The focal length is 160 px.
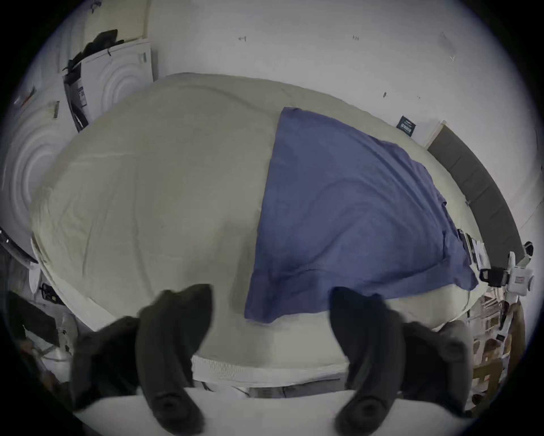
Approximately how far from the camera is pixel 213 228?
183mm

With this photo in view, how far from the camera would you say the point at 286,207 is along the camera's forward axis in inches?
8.46

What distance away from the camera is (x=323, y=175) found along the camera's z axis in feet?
0.861

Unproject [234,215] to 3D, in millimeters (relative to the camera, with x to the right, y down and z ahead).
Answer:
(-46, -4, 195)

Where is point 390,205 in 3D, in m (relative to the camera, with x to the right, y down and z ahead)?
(0.237, -0.025, 0.265)

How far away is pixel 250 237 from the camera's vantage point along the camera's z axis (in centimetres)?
18.6

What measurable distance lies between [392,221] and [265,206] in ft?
0.778

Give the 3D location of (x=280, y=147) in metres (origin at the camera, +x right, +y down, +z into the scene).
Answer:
(0.015, -0.132, 0.280)

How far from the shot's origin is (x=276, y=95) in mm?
498

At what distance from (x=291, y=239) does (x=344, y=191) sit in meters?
0.134

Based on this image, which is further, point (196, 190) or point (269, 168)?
point (269, 168)

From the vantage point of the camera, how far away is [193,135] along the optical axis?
265mm

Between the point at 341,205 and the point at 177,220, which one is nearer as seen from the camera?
the point at 177,220

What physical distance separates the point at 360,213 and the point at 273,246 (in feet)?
0.510

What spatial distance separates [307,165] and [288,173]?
4.7 centimetres

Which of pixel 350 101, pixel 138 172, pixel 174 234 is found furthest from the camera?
pixel 350 101

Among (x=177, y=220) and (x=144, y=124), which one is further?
(x=144, y=124)

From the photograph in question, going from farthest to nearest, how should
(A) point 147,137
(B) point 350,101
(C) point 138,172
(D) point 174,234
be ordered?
(B) point 350,101 → (A) point 147,137 → (C) point 138,172 → (D) point 174,234

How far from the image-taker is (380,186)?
0.937 ft

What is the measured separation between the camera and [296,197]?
0.227m

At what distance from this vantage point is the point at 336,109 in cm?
56.8

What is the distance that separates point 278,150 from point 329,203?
13.3 centimetres

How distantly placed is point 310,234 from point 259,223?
0.066m
